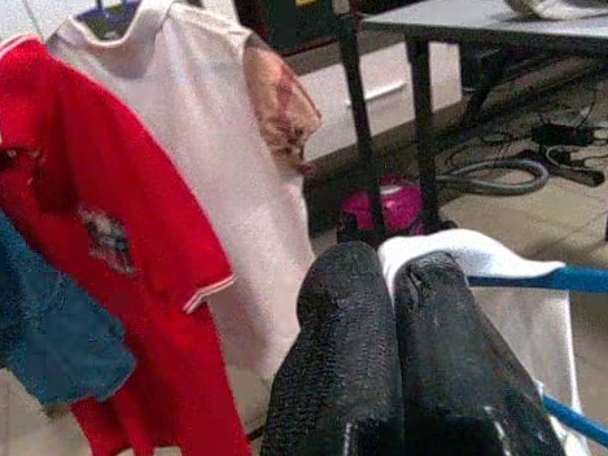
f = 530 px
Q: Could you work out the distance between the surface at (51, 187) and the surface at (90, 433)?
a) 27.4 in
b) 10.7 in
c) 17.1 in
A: c) 17.1 in
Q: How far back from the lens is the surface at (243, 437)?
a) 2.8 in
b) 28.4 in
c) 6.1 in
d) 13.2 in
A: b) 28.4 in
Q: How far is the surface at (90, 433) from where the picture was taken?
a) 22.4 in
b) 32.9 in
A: b) 32.9 in
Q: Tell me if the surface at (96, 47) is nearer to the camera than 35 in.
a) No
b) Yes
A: b) Yes
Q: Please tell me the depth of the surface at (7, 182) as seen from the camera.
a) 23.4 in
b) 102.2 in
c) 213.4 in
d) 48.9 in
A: a) 23.4 in
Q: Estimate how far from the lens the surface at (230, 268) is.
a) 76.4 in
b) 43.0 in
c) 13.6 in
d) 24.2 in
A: d) 24.2 in
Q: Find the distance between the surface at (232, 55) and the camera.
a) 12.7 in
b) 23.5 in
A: b) 23.5 in
